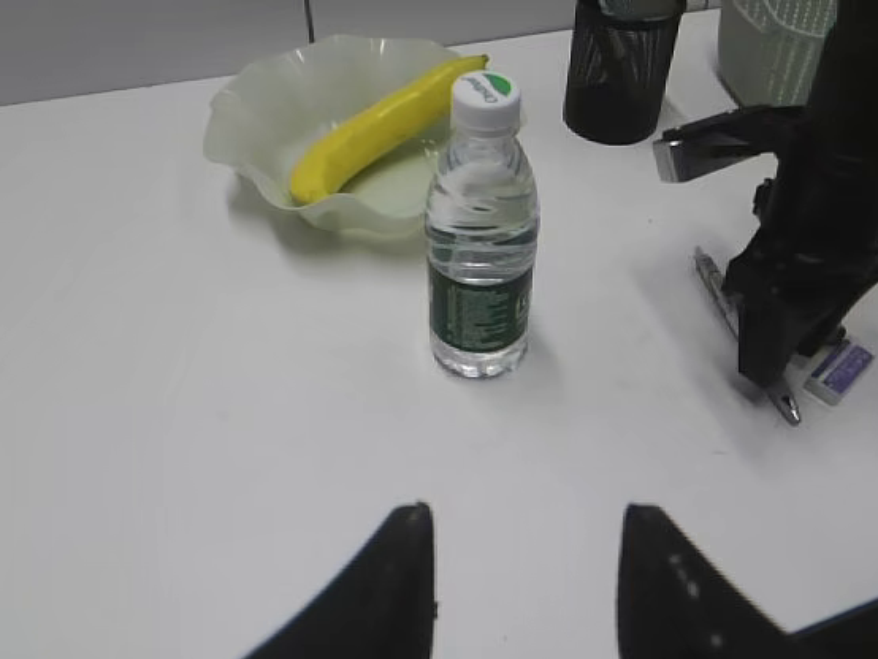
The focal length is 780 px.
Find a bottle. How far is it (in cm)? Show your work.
Location: (484, 201)
Opposite edges: (425, 224), (538, 224)
Size in pixels = 538 - 425 = 113 px
Real size ~ 5.5 cm
Distance from the camera = focal length * real size / size in pixels = 780 * 5.5 / 113 = 38.0 cm
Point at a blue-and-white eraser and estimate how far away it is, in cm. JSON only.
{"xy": [850, 360], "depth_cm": 46.4}
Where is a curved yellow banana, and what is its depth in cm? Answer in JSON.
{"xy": [414, 106], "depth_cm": 54.7}
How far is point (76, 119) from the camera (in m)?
0.597
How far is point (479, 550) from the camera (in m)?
0.381
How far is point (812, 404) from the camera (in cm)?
45.4
